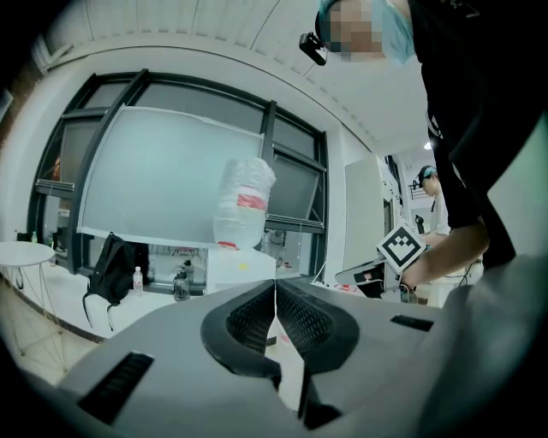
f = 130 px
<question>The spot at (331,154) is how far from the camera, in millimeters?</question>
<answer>That's 1729 millimeters.</answer>
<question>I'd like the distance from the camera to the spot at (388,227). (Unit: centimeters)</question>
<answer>Estimated at 120.8 centimeters.</answer>
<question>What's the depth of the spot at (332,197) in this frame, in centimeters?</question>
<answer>164.0 centimeters or so.</answer>
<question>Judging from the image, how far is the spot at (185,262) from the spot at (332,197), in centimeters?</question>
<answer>Around 185.2 centimeters, point to point.</answer>
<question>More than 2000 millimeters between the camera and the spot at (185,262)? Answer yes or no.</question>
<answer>No.</answer>
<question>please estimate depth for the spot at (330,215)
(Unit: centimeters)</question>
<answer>It's 163.4 centimeters away.</answer>
